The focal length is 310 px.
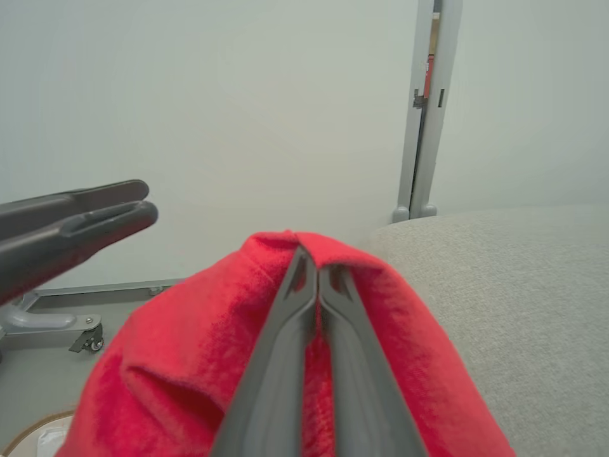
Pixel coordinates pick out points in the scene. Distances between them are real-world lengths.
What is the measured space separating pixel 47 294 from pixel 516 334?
102.6cm

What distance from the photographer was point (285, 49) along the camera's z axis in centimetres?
58.1

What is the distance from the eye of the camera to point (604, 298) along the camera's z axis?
0.29 meters

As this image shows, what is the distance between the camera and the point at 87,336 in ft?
2.26

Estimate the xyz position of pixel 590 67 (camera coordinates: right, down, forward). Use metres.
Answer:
(0.604, -0.340, 0.626)

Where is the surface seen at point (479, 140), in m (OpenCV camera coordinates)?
(0.394, -0.198, 0.694)

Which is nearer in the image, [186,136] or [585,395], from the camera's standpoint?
[585,395]

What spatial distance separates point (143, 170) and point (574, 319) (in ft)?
2.43

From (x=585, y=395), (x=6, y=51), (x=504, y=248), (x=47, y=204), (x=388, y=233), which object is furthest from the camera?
(x=6, y=51)

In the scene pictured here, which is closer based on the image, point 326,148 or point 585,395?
point 585,395

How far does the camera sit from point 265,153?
0.68 meters

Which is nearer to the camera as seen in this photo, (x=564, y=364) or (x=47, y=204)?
(x=47, y=204)

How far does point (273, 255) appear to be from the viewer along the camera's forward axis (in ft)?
0.36

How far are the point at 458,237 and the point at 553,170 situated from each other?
542 millimetres

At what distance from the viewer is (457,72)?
622 millimetres

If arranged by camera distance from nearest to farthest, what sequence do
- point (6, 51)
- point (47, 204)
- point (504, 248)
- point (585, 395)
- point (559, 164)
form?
1. point (47, 204)
2. point (585, 395)
3. point (504, 248)
4. point (6, 51)
5. point (559, 164)

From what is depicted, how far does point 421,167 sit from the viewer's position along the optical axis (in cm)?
72.1

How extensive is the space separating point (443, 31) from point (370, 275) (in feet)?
2.21

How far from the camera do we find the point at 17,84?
56.4 cm

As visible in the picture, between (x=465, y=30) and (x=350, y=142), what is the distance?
0.30 meters

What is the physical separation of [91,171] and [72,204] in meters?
0.62

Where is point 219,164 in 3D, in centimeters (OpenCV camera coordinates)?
(-18.4, -13.8, 67.8)

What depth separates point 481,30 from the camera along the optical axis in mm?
585
